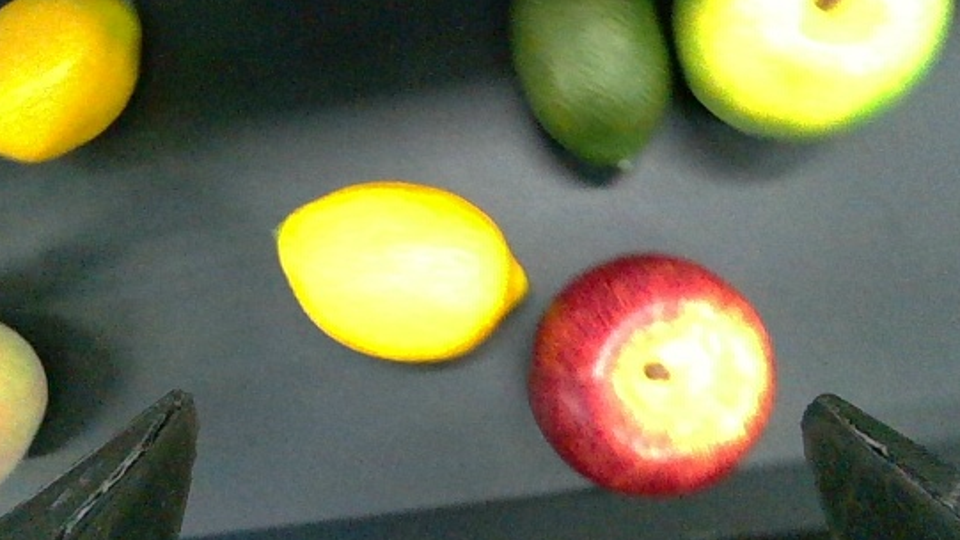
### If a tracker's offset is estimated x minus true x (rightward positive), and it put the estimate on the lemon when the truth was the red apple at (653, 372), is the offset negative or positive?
Negative

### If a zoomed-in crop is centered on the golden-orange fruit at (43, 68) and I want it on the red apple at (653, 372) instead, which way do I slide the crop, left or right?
Right

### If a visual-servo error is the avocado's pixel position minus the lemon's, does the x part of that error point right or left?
Right

